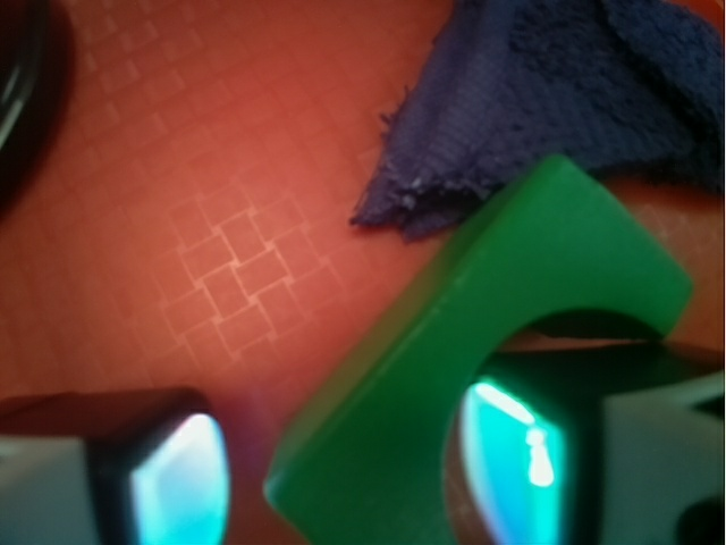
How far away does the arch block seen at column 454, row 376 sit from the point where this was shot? 1.8in or so.
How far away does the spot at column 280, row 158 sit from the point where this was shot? 3.1in or so.
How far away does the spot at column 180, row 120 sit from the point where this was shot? 3.1in or so.
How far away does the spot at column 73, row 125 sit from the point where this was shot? 3.1in or so.
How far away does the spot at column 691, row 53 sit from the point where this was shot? 2.7in or so.
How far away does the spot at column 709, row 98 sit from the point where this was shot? 2.6in or so.
